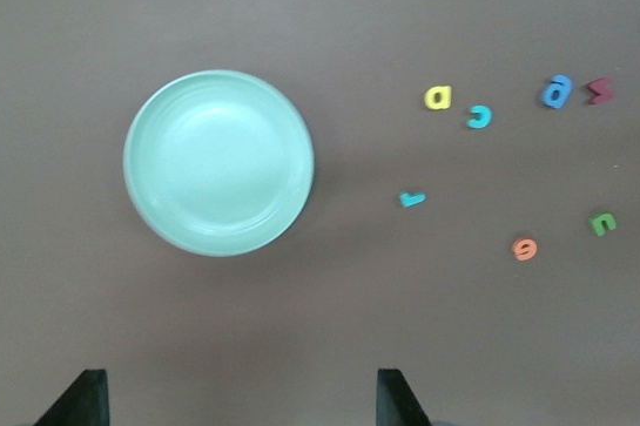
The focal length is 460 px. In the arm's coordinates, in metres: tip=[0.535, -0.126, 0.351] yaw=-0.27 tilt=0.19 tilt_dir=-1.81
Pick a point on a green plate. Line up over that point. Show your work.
Green plate: at (217, 155)
Where the gripper would land: (260, 174)
Offset right in the picture ≈ -0.046 m
Offset up in the picture ≈ 0.023 m
Picture right, in the arm's axes = (cos(yaw), sin(yaw)) = (cos(-0.27), sin(-0.27)) = (0.964, -0.267)
Picture up, in the arm's axes = (-sin(yaw), cos(yaw)) = (0.267, 0.964)
Move = offset right × picture right + offset up × picture up = -0.046 × (0.964, -0.267) + 0.023 × (0.267, 0.964) = (-0.038, 0.034) m
New position = tip + move = (0.535, -0.126) + (-0.038, 0.034) = (0.497, -0.092) m
Distance to move = √((-0.038)² + 0.034²) = 0.051 m
Lined up already (within 0.02 m)? 0.051 ≥ 0.02, so no
